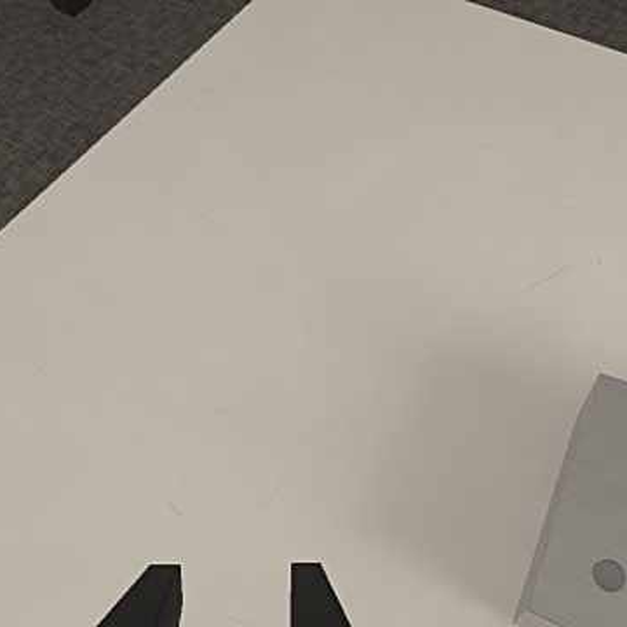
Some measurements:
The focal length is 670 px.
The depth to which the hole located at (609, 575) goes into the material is 5 millimetres.
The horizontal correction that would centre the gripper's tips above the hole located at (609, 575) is 105 millimetres.
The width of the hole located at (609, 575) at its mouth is 13 millimetres.
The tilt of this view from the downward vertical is 31°.
